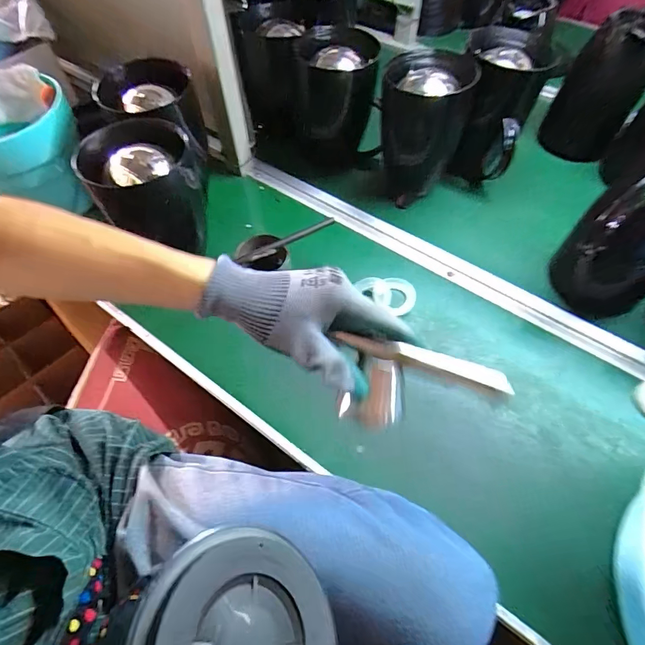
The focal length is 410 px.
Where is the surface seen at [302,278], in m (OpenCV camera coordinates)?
(-0.016, -0.036, 0.325)

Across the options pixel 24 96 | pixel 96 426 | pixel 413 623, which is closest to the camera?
pixel 413 623

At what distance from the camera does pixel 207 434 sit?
1.893ft

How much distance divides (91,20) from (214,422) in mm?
795

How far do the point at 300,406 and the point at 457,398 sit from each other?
195 mm

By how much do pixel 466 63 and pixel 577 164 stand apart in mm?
301

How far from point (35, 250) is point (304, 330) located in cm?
21.2

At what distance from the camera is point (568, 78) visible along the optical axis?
68.5 centimetres

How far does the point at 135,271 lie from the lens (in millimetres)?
318

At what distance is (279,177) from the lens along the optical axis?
0.720 metres

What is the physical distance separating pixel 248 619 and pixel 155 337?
39.3cm

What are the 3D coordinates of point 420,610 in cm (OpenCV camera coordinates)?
(6.9, 20.2, 28.5)

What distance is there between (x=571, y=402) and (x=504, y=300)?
0.164 m

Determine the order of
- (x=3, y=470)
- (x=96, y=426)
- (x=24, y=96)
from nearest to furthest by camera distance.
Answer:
1. (x=3, y=470)
2. (x=96, y=426)
3. (x=24, y=96)

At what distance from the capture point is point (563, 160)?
73.9cm

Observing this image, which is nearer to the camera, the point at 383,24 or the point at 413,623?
the point at 413,623

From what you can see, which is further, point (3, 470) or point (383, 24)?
point (383, 24)

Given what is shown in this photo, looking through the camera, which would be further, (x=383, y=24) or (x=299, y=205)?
(x=383, y=24)

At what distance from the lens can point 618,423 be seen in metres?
0.482

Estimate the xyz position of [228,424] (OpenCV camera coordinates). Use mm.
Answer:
(-137, 148, 588)

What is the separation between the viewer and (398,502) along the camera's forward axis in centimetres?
34.3

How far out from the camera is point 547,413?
0.490 m

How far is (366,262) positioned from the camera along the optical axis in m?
0.606
